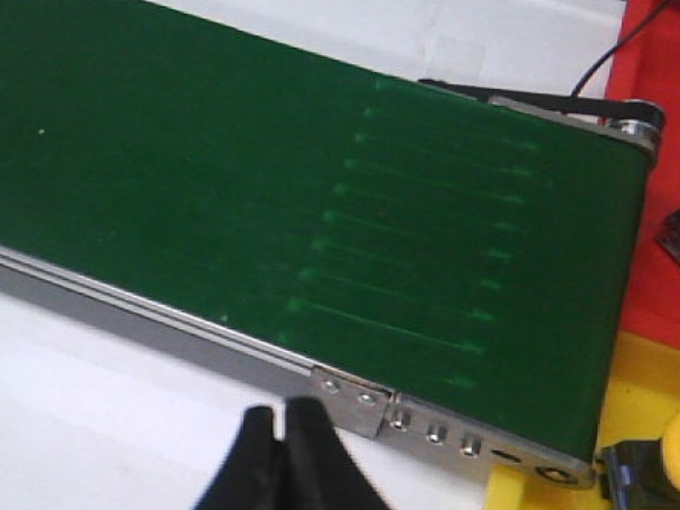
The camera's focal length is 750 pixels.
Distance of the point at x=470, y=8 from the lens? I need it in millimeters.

Approx. 473 mm.

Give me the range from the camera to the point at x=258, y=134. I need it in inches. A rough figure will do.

Approx. 14 in.

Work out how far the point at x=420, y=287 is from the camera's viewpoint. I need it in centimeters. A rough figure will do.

Approx. 32 cm.

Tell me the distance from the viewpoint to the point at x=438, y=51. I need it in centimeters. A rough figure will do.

Approx. 46 cm.

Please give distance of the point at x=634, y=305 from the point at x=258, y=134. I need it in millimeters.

Approx. 207 mm.

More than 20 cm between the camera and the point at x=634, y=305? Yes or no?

Yes.

